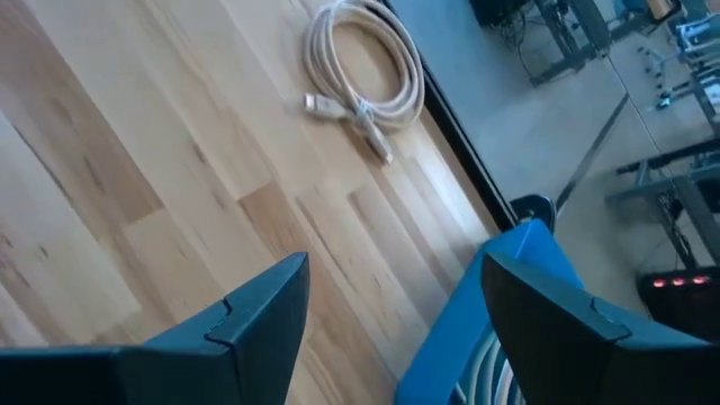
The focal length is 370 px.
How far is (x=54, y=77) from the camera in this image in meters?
0.231

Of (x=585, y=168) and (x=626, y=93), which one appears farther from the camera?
(x=626, y=93)

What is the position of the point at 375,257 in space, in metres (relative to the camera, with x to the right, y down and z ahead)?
(0.007, 0.050, 0.343)

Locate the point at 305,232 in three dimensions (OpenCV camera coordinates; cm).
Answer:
(-5.2, 2.4, 30.7)

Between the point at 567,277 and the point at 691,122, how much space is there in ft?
16.675

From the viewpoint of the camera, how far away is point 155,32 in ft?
0.916

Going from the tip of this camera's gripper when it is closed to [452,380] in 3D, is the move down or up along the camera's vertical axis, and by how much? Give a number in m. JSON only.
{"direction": "down", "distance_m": 0.113}

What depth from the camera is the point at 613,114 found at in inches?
140.73

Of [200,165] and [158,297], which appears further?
[200,165]

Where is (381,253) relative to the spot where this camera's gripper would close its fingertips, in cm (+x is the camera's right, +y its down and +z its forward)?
(0.3, 2.9, 23.9)

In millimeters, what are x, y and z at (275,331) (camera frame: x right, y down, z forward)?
(-19, 26, 75)

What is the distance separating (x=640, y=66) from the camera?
13.665 ft

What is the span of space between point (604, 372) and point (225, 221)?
0.837 feet

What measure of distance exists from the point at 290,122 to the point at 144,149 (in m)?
0.122

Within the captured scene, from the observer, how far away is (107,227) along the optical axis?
22.5cm

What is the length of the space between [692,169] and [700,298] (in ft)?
3.158

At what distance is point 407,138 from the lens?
41.9cm

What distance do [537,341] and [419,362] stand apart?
0.878ft

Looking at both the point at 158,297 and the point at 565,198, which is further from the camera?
the point at 565,198

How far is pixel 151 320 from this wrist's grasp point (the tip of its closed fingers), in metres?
0.192

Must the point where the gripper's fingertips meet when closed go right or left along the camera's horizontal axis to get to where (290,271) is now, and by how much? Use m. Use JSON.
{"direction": "left", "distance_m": 0.029}

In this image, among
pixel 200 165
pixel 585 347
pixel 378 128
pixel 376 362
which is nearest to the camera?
pixel 585 347

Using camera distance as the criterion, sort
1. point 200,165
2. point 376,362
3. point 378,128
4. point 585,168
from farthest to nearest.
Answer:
point 585,168 > point 378,128 > point 376,362 > point 200,165

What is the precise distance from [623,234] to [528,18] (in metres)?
1.917

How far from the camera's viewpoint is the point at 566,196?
258.0 centimetres

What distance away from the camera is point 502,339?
0.094m

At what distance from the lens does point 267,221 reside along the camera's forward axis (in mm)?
289
